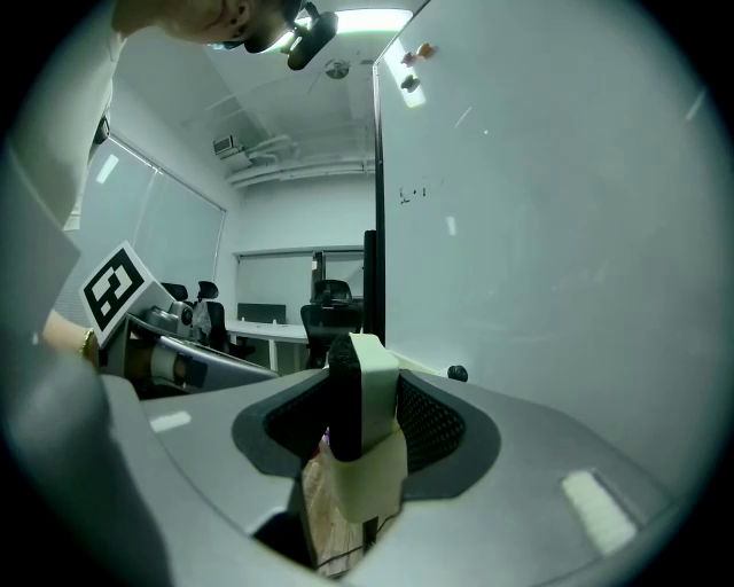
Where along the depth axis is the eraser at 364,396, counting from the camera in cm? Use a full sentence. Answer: The distance from the camera to the eraser at 364,396 comes out to 8.9 centimeters.
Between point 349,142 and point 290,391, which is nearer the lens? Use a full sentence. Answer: Out of point 290,391 and point 349,142, closest to the camera is point 290,391.
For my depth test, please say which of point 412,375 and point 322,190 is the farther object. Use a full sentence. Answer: Of point 412,375 and point 322,190, the more remote from the camera is point 322,190.
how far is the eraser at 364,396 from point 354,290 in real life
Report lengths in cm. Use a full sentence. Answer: The direct distance between point 354,290 and the eraser at 364,396 works out to 218.5 centimeters.
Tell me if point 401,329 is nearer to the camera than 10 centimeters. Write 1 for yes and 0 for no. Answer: 0
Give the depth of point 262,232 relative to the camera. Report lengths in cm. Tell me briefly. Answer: Point 262,232 sits 218.5 centimeters from the camera.
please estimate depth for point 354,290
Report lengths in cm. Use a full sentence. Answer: From the look of it, point 354,290 is 226.8 centimeters from the camera.
